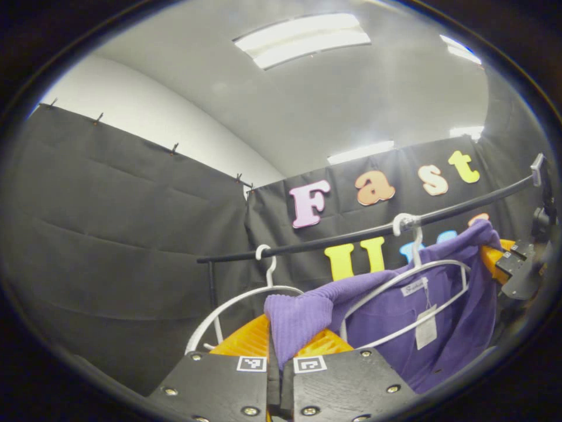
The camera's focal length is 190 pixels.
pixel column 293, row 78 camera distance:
1.54 m.
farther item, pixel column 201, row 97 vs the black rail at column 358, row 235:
Pixel column 201, row 97.
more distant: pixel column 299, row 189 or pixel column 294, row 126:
Pixel column 294, row 126.
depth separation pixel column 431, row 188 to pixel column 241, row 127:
1.35 m.
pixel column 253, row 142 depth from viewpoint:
2.48 m.
